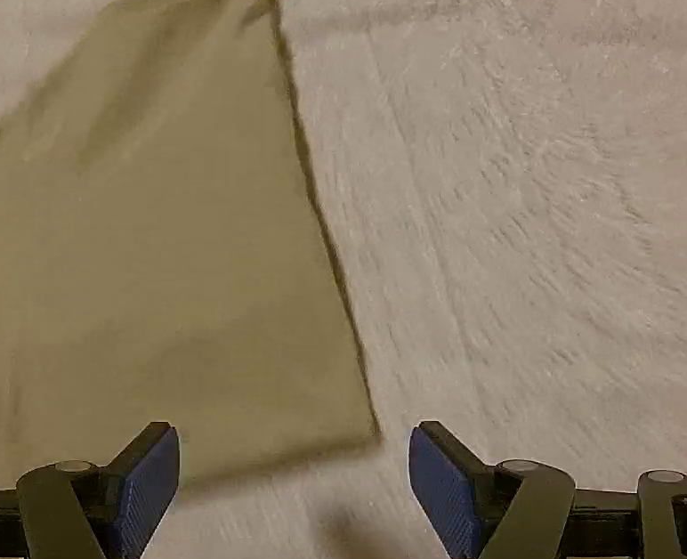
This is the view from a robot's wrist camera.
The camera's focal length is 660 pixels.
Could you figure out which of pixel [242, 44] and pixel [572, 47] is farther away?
pixel [242, 44]
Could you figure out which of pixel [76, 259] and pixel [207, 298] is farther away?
pixel [76, 259]
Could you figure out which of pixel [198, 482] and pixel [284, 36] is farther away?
pixel [284, 36]
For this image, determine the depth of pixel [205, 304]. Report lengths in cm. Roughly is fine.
28 cm
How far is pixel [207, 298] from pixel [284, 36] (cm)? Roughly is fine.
14 cm
